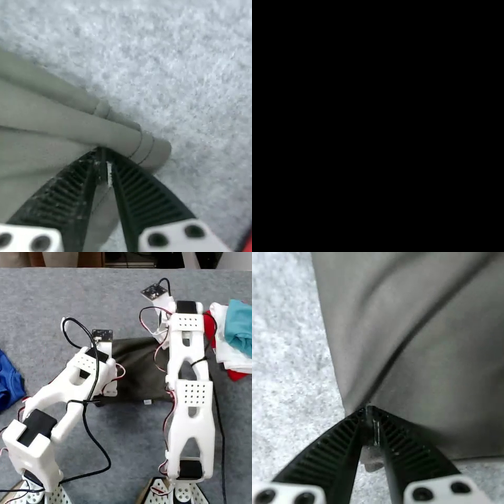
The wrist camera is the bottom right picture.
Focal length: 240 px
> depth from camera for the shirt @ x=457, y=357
The depth is 11.4 cm.
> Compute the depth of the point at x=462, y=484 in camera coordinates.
Its depth is about 7.7 cm.
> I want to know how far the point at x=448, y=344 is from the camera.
It's about 11.2 cm away.
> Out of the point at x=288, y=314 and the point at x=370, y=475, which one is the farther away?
The point at x=370, y=475 is more distant.
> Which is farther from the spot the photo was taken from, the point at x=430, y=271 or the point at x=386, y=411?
I'd go with the point at x=386, y=411.
